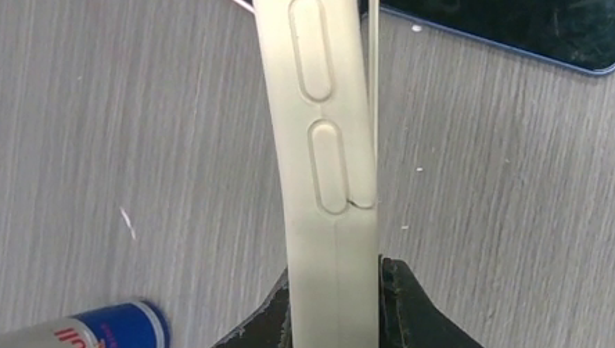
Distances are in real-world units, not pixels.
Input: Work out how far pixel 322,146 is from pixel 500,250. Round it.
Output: about 11 inches
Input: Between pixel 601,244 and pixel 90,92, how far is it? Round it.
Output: about 14 inches
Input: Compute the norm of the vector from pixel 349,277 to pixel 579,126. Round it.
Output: about 11 inches
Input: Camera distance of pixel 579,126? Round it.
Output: about 12 inches
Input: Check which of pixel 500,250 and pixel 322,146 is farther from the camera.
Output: pixel 500,250
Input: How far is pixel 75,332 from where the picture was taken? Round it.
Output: about 14 inches
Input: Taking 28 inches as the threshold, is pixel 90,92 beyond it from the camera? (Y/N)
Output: N
